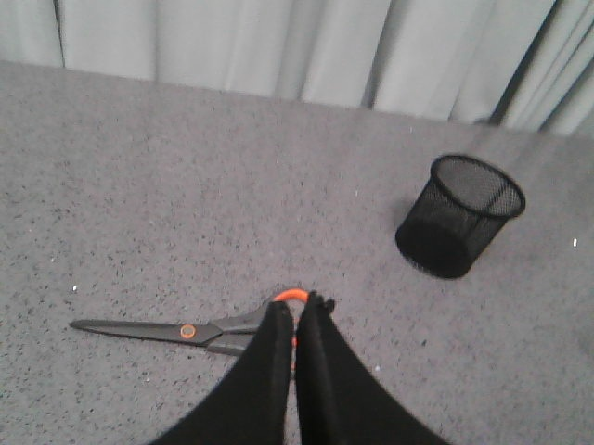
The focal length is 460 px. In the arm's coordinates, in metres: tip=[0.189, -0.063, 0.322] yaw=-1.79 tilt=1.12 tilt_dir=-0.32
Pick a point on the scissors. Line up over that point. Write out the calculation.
Scissors: pixel (227, 336)
Where the gripper would land: below the picture
Gap right in the picture ≈ -0.001 m
Gap up in the picture ≈ 0.111 m
Picture right, in the arm's axes = (cos(yaw), sin(yaw)) = (cos(-1.79), sin(-1.79)) = (-0.217, -0.976)
Picture up, in the arm's axes = (-sin(yaw), cos(yaw)) = (0.976, -0.217)
Move = gap right × picture right + gap up × picture up = -0.001 × (-0.217, -0.976) + 0.111 × (0.976, -0.217) = (0.109, -0.023) m
Target = tip + move = (0.189, -0.063) + (0.109, -0.023) = (0.298, -0.086) m
Length of the move = √(0.109² + (-0.023)²) = 0.111 m
Lined up before the move (within 0.02 m)? 0.111 ≥ 0.02, so no
